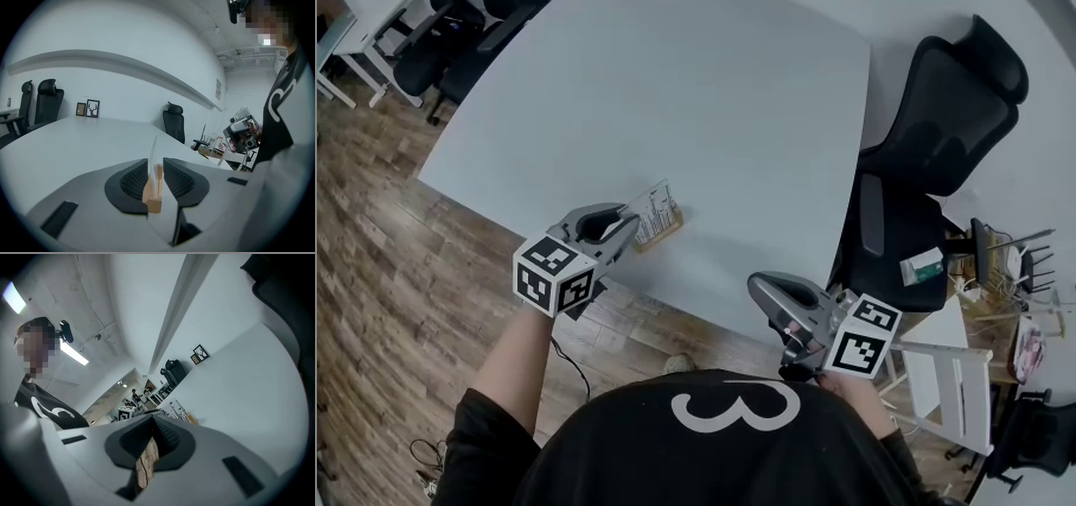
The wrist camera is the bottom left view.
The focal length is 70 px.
Of the spot at (x=213, y=367) and the card at (x=176, y=408), the one with the larger depth is the spot at (x=213, y=367).
Of the spot at (x=195, y=346) and the spot at (x=111, y=329), the one with the larger depth is the spot at (x=111, y=329).
Of the spot at (x=92, y=391) and the spot at (x=122, y=403), the one with the larger depth is the spot at (x=122, y=403).
The depth of the spot at (x=122, y=374) is 2.91 m.
Measured from the camera, the spot at (x=106, y=362) is 2.85 m away.
The actual distance between the card at (x=176, y=408) and the spot at (x=106, y=362) is close to 3.53 m.
